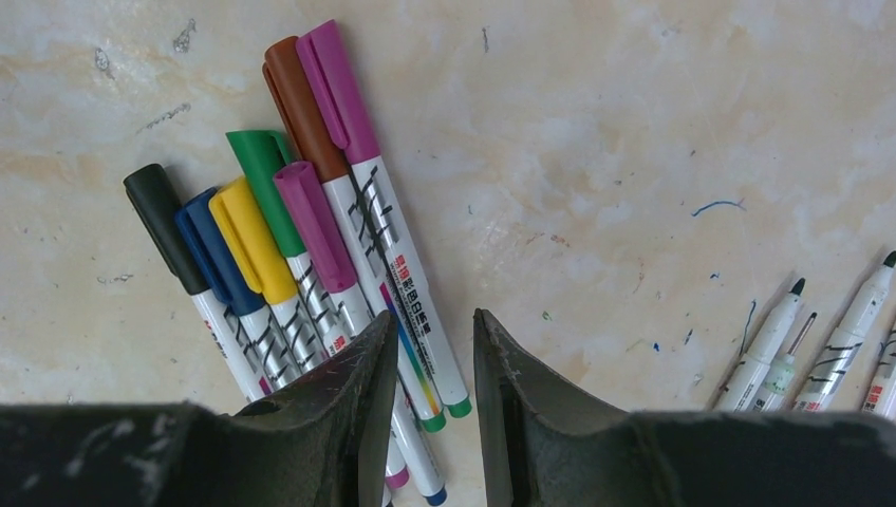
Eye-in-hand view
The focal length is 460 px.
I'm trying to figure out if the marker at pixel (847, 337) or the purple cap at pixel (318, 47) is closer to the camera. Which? The purple cap
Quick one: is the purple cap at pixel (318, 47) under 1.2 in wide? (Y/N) Y
